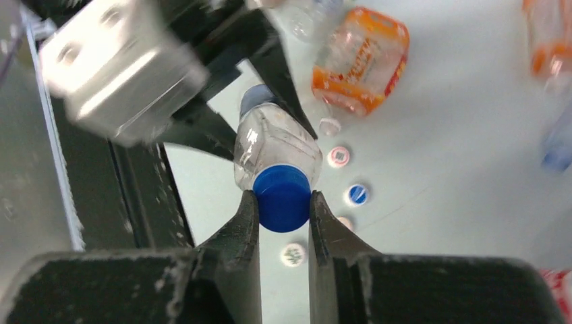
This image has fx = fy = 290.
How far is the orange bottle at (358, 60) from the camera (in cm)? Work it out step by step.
Physical size ≈ 11.4 cm
Edge pixels: (325, 45), (399, 78)
Size in the image = √((399 − 325)² + (78 − 45)²) = 81 px
Depth = focal length × physical size / size in the image = 290 × 11.4 / 81 = 40.8 cm
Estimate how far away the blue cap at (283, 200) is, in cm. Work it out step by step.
Physical size ≈ 3.2 cm
Edge pixels: (276, 165), (290, 231)
Size in the image = √((290 − 276)² + (231 − 165)²) = 67 px
Depth = focal length × physical size / size in the image = 290 × 3.2 / 67 = 13.9 cm
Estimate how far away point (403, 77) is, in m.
0.466
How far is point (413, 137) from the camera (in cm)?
44.0
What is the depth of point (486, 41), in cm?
50.3
